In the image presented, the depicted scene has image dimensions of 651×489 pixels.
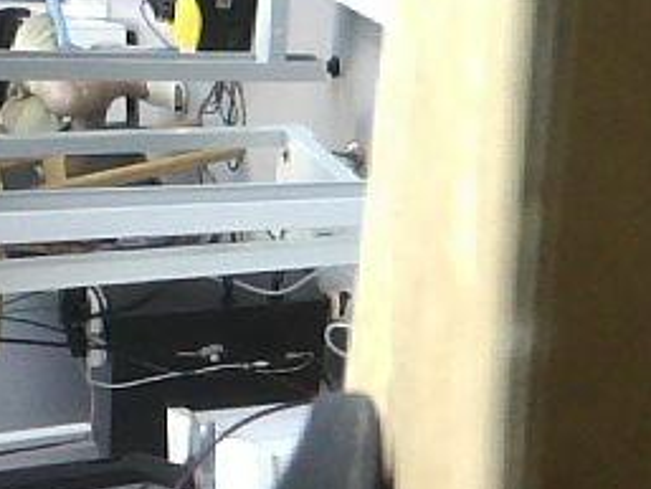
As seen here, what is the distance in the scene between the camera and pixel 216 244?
6.727ft

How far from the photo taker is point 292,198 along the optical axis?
200.3cm

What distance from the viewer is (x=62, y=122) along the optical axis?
152.32 inches

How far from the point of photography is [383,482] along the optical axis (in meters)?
0.10

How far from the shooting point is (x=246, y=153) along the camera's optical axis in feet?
11.14

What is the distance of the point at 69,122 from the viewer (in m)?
3.96

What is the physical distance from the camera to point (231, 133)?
3251 mm

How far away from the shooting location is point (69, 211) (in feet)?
6.11

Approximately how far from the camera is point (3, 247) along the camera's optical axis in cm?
198.3

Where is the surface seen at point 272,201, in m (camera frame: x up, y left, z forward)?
(0.069, 0.084, 1.990)
